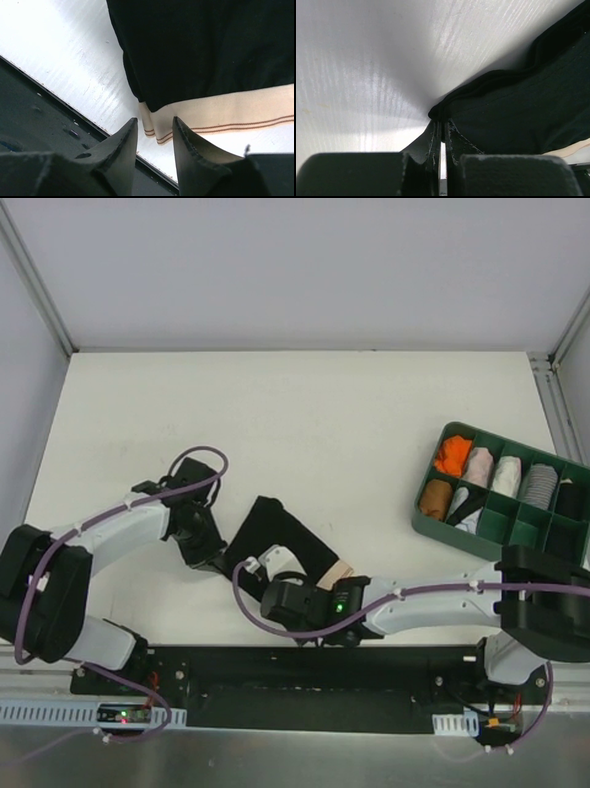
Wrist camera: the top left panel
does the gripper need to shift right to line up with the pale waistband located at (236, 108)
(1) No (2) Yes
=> 2
